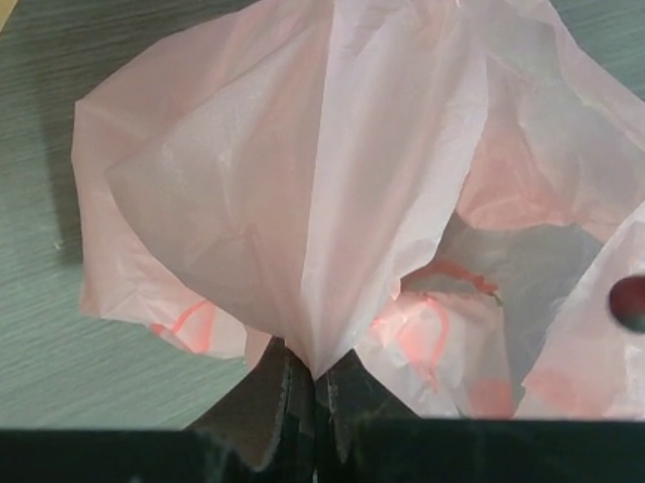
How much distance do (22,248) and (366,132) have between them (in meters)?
0.238

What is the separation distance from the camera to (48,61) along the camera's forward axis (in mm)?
281

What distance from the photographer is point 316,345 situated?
0.117 metres

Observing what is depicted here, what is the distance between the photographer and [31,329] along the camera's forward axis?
1.022 feet

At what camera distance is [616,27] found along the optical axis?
1.641ft

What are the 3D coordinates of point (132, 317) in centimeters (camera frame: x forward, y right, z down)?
(29.7, -9.7, 3.9)

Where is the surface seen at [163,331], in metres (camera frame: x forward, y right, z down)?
(0.317, -0.087, 0.049)

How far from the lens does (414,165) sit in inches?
5.10

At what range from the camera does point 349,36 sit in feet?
0.441

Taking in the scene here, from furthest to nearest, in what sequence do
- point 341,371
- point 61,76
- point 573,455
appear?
point 61,76, point 341,371, point 573,455

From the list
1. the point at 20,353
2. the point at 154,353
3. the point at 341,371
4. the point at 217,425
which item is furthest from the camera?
the point at 154,353

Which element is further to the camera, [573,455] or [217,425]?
[217,425]

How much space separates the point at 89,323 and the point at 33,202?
76 millimetres

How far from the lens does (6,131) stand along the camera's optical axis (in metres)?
0.280

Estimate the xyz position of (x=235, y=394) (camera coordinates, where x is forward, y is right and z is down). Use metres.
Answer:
(0.095, -0.014, 0.025)

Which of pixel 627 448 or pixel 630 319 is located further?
pixel 630 319

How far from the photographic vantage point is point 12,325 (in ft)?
1.001

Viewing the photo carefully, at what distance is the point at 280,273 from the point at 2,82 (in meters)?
0.227

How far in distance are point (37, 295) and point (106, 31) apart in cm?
14.1

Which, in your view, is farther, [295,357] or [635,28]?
[635,28]

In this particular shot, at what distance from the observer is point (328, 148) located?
0.121 meters

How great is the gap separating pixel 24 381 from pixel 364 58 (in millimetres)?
279
